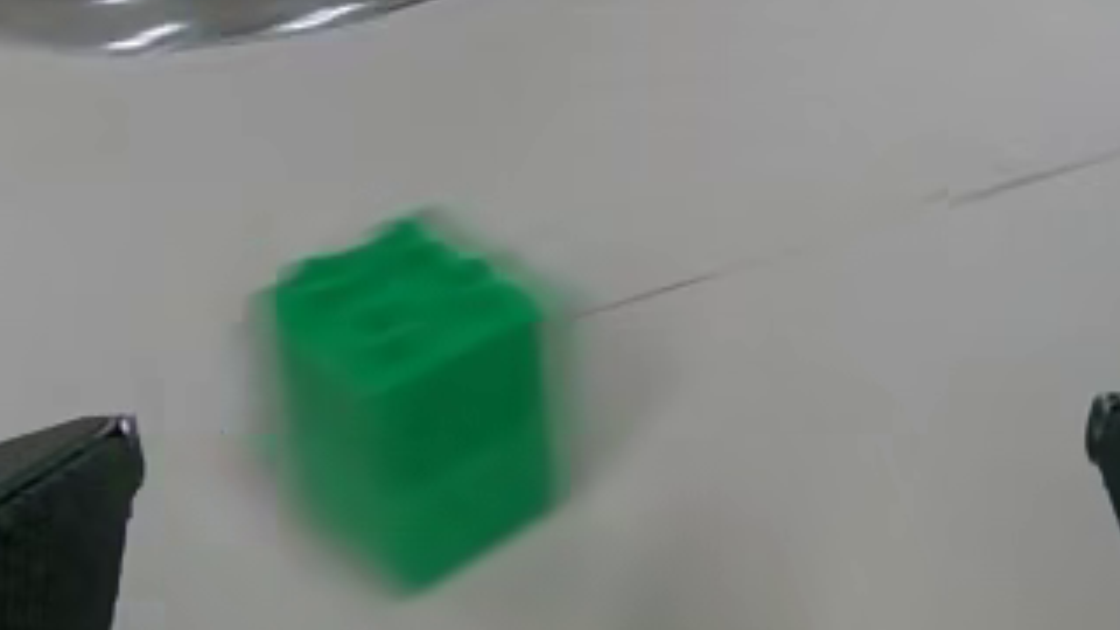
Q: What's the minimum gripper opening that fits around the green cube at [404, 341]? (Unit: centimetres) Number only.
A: 4.0
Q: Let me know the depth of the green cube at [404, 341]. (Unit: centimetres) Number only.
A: 18.6
